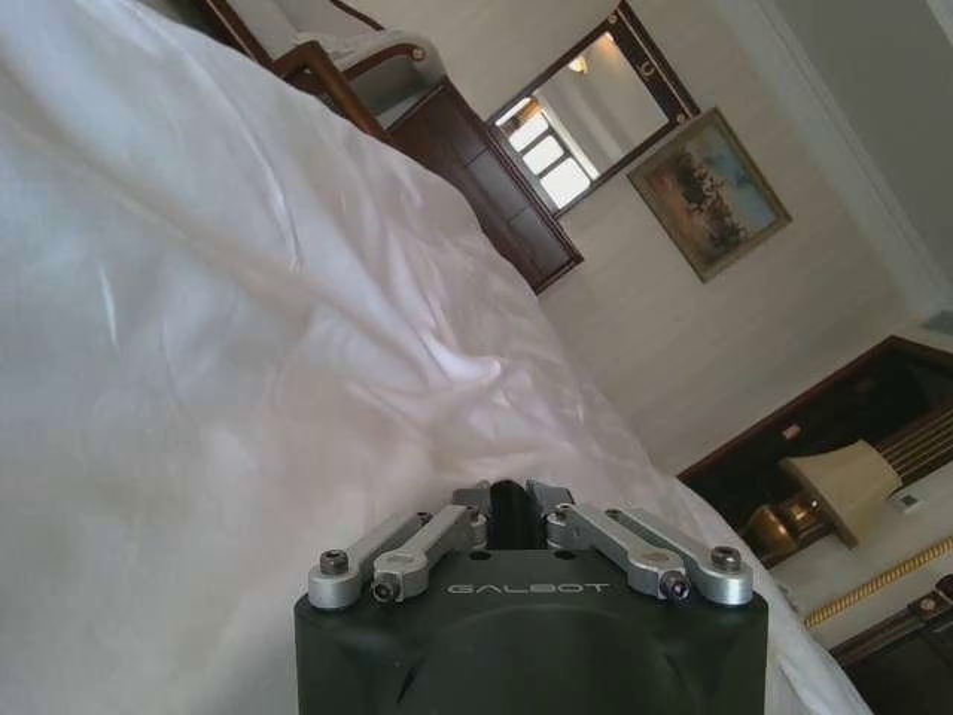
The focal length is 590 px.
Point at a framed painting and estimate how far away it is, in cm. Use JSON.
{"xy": [703, 186], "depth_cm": 342.8}
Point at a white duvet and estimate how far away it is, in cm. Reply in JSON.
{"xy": [273, 341], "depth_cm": 22.6}
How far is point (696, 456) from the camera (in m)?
3.833
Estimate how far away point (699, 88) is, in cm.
331.2
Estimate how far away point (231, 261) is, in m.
0.215
